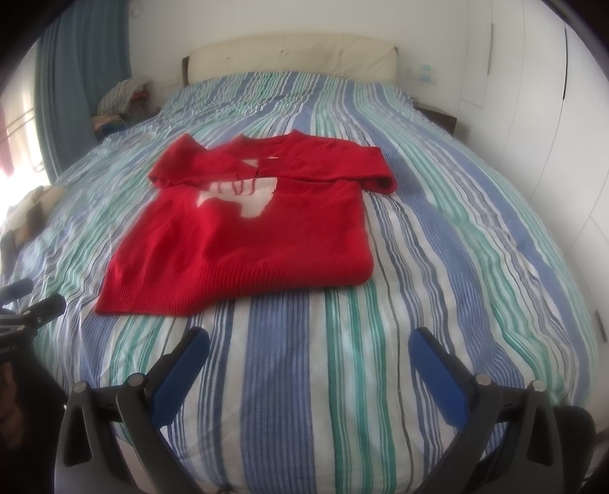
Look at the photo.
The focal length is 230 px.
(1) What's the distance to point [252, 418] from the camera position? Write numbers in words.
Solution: fourteen centimetres
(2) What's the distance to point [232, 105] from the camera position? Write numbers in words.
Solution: one hundred three centimetres
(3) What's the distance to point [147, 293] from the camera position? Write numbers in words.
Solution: twenty-one centimetres
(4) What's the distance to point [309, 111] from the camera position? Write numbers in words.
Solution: eighty-four centimetres
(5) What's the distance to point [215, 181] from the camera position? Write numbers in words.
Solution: thirty-six centimetres
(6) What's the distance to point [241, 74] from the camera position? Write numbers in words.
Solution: one hundred twenty-three centimetres
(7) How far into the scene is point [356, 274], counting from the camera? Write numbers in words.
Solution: twenty-one centimetres
